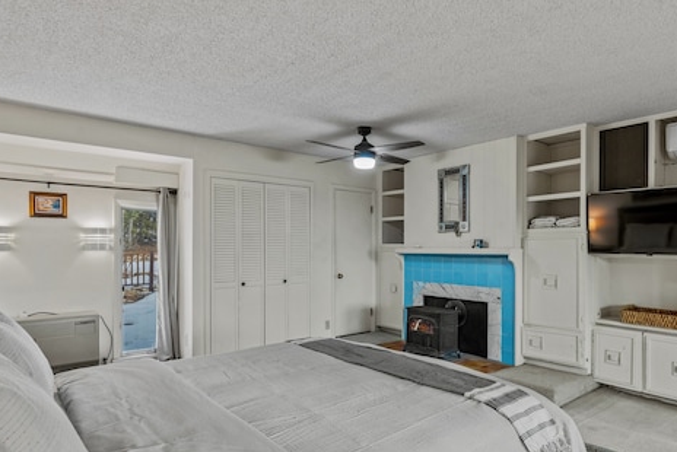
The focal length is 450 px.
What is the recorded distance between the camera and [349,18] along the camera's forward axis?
239cm

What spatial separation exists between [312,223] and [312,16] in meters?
3.60

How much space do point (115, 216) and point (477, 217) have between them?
13.9 feet

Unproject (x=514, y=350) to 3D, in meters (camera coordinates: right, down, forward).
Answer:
(1.87, 1.33, 4.55)

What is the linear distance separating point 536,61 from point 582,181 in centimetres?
185

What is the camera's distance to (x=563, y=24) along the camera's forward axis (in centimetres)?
238

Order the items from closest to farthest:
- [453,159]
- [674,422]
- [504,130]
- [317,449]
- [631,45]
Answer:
[317,449] → [631,45] → [674,422] → [504,130] → [453,159]

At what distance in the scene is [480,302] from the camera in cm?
493

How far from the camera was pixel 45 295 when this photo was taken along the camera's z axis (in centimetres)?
503

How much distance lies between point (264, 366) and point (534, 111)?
3.09 metres

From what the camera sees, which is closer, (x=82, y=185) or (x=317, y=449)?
(x=317, y=449)

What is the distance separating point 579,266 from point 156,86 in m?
3.98

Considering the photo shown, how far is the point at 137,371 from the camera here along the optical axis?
210 cm

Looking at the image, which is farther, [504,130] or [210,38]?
[504,130]

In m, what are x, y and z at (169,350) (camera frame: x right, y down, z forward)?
(-2.01, 1.51, 5.36)

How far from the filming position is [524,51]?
8.91ft

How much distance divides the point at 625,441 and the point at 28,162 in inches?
228

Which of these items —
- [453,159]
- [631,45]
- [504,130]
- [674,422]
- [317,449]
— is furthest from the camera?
[453,159]

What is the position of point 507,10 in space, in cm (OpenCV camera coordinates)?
(85, -108, 227)

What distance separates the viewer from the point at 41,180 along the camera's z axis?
16.4 ft

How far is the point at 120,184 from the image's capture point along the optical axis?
526 centimetres

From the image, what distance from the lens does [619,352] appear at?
3.89m

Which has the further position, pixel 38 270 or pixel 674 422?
pixel 38 270
